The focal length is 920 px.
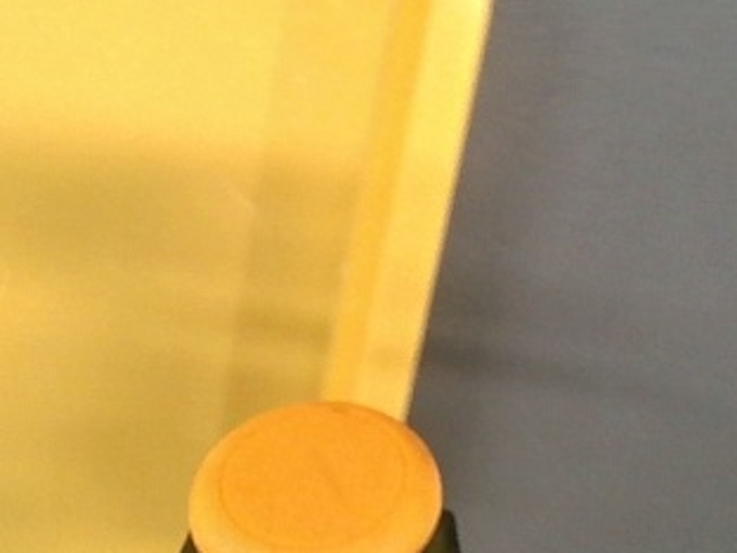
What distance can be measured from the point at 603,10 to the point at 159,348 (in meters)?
0.16

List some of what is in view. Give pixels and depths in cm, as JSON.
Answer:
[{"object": "cap", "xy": [315, 497], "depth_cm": 13.7}]

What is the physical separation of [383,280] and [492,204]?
0.145 feet

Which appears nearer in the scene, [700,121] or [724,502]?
[700,121]

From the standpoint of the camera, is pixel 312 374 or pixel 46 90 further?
pixel 312 374

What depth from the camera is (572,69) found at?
0.25 m

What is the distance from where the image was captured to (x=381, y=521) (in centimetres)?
13.3

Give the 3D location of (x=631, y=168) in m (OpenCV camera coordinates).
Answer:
(0.075, -0.031, 0.260)

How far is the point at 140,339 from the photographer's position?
27.8cm

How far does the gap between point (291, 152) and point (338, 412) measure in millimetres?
123

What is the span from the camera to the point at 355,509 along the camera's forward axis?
135mm

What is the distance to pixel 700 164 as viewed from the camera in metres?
0.26

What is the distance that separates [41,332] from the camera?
27.9cm

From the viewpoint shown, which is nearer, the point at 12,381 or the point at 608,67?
the point at 608,67

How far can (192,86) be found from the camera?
0.837ft

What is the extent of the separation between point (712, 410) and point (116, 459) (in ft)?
0.61

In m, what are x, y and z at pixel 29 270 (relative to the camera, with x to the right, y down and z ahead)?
(-0.102, -0.002, 0.273)

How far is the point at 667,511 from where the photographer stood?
0.29 m
